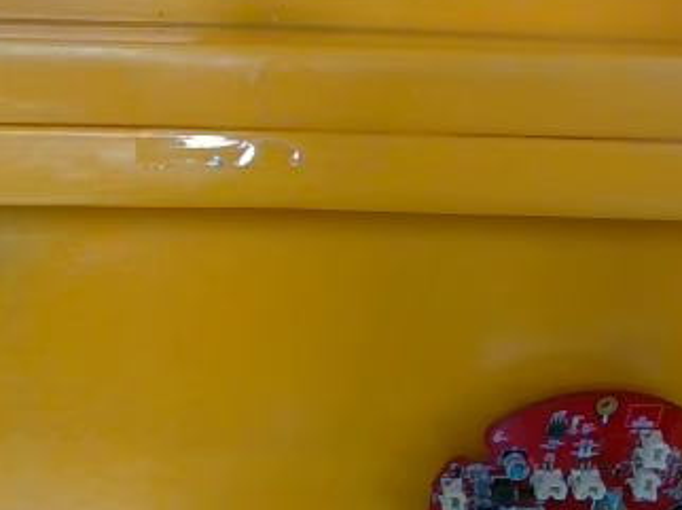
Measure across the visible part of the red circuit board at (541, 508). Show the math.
Actual size ≈ 7.4 cm
Endpoints: (428, 508), (676, 508)
Apparent size = 676 - 428 = 248 px
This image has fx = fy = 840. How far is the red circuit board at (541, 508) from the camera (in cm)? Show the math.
Distance = focal length · actual size / apparent size = 840 · 7.4 / 248 = 25.1 cm
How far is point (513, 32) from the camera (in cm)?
21.1
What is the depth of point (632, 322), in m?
0.239
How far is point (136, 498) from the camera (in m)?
0.255
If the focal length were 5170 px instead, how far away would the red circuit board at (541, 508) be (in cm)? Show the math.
Distance = focal length · actual size / apparent size = 5170 · 7.4 / 248 = 154.3 cm
